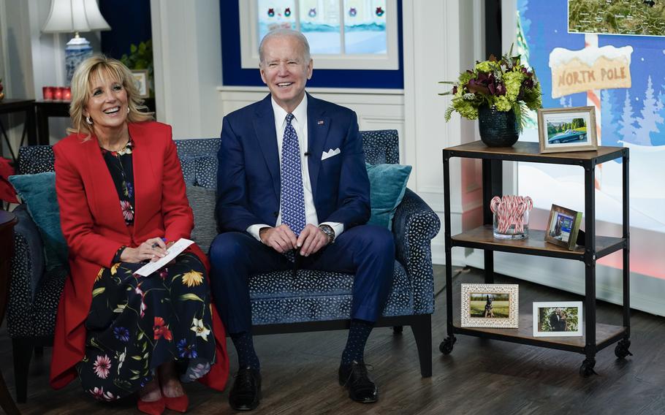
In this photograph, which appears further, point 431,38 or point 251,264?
point 431,38

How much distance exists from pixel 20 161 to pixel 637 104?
248cm

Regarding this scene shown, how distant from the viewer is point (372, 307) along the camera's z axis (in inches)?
120

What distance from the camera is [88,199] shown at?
3.07 m

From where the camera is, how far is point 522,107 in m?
3.32

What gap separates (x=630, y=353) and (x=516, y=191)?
122 cm

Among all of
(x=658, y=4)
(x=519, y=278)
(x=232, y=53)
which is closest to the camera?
(x=658, y=4)

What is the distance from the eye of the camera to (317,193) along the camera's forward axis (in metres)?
3.27

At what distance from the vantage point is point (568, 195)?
13.7 ft

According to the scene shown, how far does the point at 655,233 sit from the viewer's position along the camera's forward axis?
383 cm

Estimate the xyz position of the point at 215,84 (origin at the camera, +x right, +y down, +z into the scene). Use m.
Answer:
(-0.69, -0.72, 5.42)

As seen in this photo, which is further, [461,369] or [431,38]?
[431,38]

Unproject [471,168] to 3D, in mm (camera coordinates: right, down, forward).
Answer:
(705, -198, 4680)

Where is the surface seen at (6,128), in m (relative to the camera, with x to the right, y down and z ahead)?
(-2.03, -0.49, 5.76)

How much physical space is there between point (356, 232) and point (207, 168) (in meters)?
0.71

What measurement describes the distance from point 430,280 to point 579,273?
1302 millimetres

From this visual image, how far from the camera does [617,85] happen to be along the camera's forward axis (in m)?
3.92

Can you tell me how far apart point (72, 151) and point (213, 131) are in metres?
2.40

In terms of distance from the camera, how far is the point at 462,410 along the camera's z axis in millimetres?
2982

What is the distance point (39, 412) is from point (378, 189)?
4.57 feet

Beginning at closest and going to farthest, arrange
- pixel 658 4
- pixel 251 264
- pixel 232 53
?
pixel 251 264 → pixel 658 4 → pixel 232 53

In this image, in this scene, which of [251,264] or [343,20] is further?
[343,20]

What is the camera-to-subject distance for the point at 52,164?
11.2 ft
